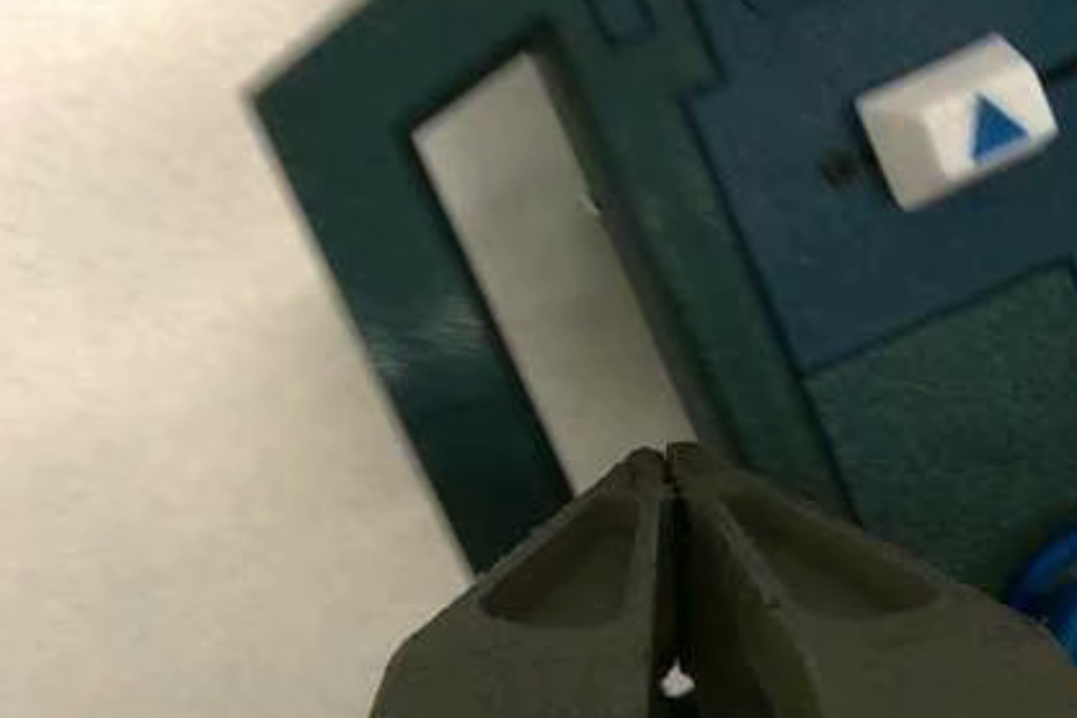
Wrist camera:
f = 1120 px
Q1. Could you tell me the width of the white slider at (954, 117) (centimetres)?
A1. 2.0 centimeters

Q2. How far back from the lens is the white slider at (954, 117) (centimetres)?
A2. 12.9 centimeters

